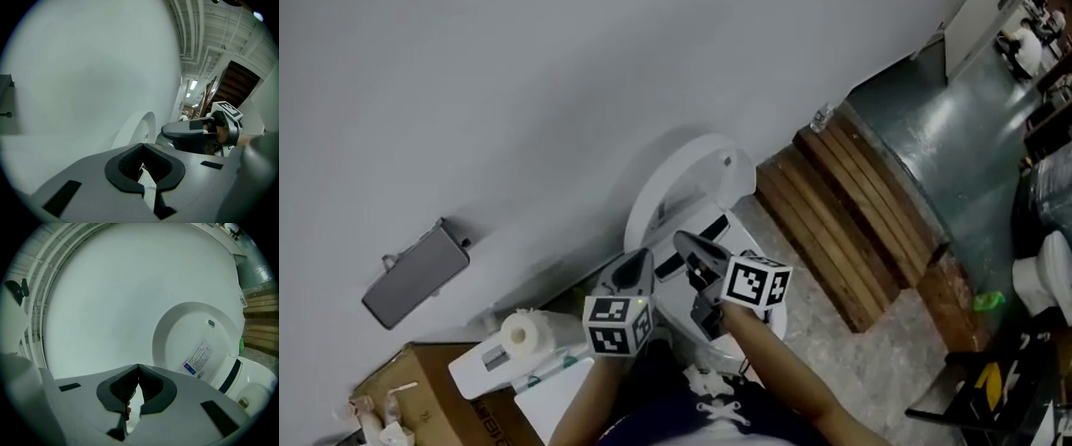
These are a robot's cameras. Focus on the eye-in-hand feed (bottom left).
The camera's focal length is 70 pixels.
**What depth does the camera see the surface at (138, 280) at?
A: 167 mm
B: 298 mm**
B

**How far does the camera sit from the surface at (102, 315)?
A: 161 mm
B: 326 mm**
B

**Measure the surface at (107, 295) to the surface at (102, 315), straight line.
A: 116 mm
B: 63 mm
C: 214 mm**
A

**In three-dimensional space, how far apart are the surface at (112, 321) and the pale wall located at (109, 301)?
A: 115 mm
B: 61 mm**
A

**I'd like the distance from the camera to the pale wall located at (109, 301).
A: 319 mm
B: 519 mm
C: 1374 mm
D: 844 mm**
A

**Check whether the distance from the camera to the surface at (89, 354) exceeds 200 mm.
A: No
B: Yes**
B

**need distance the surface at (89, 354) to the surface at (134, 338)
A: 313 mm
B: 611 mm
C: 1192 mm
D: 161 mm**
A

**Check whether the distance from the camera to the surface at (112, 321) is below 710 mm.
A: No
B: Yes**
B

